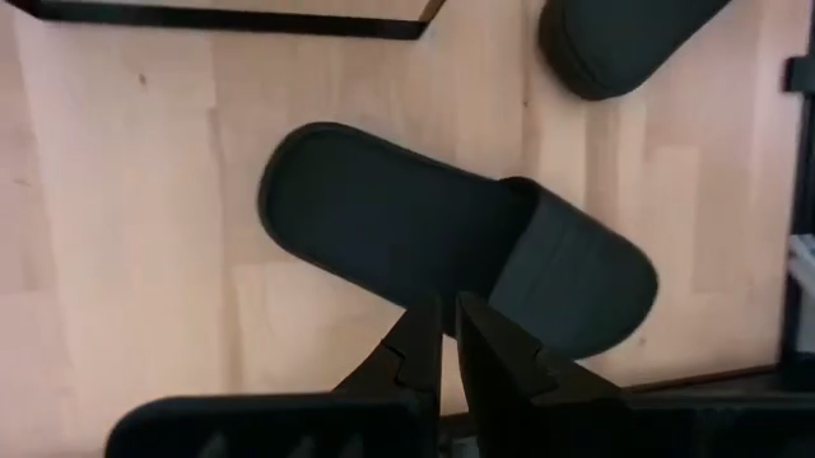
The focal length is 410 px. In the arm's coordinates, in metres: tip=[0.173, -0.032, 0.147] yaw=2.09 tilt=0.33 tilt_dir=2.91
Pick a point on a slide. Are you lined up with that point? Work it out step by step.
Slide: pixel (445, 266)
Going straight down, the gripper lands at: (370, 238)
Offset right in the image: about 0.049 m
Offset up in the image: about -0.020 m
Image right, in the arm's axes = (cos(yaw), sin(yaw)) = (cos(2.09), sin(2.09)) = (-0.496, 0.868)
Image up, in the arm's axes = (-sin(yaw), cos(yaw)) = (-0.868, -0.496)
Move = offset right * image right + offset up * image up = 0.049 * (-0.496, 0.868) + (-0.020) * (-0.868, -0.496) = (-0.007, 0.052) m
Target = tip + move = (0.173, -0.032) + (-0.007, 0.052) = (0.166, 0.020) m
Distance to move = sqrt((-0.007)^2 + 0.052^2) = 0.052 m
Lined up (within 0.02 m)? 0.052 >= 0.02, so no
